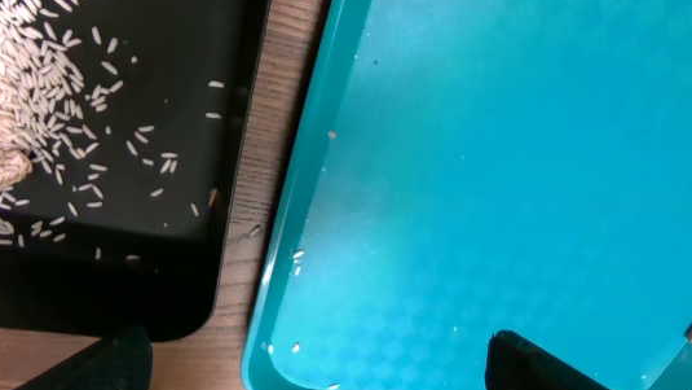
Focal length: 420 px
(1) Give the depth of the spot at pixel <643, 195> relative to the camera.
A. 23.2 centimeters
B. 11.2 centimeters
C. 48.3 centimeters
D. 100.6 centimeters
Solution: A. 23.2 centimeters
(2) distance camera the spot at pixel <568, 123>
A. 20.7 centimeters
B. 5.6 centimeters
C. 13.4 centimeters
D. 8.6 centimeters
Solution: A. 20.7 centimeters
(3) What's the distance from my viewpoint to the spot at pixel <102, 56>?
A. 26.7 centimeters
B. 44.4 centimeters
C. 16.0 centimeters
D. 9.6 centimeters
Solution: C. 16.0 centimeters
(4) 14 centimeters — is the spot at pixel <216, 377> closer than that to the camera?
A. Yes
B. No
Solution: B. No
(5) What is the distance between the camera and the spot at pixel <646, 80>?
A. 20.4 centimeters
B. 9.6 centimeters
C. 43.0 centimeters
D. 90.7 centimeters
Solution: A. 20.4 centimeters
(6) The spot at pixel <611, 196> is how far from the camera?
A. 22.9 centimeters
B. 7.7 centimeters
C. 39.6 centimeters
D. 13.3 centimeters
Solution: A. 22.9 centimeters
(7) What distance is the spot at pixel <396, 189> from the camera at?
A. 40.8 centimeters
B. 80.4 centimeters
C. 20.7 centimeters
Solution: C. 20.7 centimeters
